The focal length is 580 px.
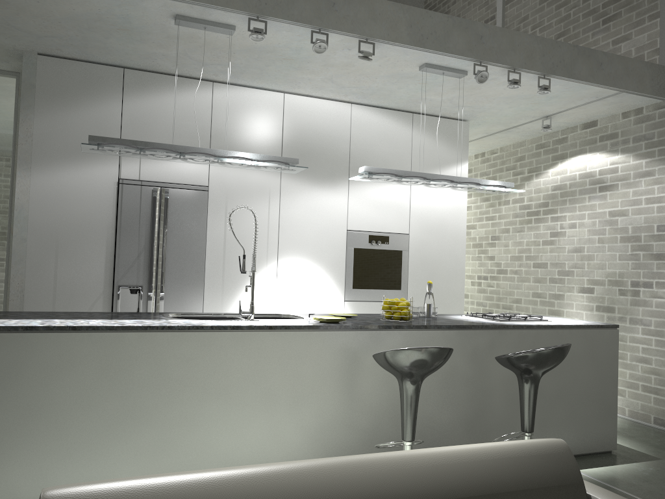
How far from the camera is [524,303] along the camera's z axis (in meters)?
6.92

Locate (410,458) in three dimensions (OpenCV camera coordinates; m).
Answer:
(0.26, 0.69, 1.91)

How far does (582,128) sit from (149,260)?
183 inches

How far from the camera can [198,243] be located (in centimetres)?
510

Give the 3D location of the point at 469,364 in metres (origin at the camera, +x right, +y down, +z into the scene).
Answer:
(0.93, 0.78, 3.93)

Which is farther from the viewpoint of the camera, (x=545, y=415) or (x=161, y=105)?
(x=161, y=105)

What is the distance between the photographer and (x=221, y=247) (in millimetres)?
5212

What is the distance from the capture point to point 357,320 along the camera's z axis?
3.95 m

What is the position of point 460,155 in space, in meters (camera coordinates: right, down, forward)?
(1.37, -1.01, 6.20)

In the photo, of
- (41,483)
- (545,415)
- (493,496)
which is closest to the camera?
(493,496)

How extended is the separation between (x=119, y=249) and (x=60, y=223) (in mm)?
505

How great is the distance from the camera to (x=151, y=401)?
3152 mm

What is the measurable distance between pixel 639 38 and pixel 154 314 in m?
5.15

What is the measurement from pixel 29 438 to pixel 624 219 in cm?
533

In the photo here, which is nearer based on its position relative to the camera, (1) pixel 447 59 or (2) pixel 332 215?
(1) pixel 447 59

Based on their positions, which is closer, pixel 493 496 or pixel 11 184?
pixel 493 496

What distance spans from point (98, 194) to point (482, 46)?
3356 millimetres

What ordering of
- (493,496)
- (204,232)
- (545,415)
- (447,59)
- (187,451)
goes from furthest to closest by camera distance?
(204,232), (447,59), (545,415), (187,451), (493,496)

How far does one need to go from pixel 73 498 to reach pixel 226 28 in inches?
130

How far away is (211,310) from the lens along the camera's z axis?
17.0ft

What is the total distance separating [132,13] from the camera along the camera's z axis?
3885mm

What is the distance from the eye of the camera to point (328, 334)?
3550 mm

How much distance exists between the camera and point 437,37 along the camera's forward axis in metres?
4.36
